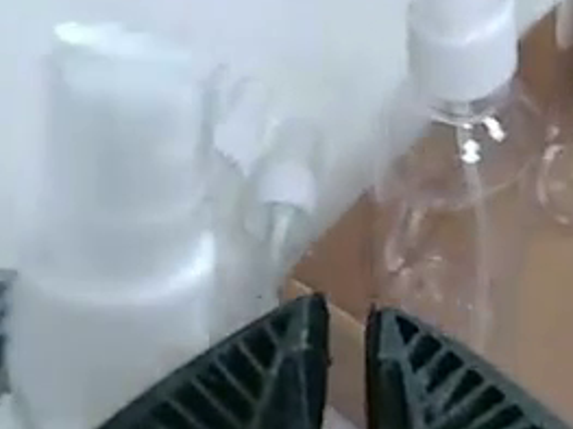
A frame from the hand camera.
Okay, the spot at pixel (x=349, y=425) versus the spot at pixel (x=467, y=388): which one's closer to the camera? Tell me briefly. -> the spot at pixel (x=467, y=388)
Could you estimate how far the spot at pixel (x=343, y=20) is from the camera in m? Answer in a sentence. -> Its depth is about 0.40m.
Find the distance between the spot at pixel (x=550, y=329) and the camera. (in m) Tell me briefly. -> Estimated at 0.30m.
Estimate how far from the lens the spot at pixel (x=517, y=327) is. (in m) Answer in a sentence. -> The camera is 0.30m from the spot at pixel (x=517, y=327).
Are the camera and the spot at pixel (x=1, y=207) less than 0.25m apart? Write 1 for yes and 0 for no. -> 0
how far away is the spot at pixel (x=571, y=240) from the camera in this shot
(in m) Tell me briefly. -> Maybe 0.33m.
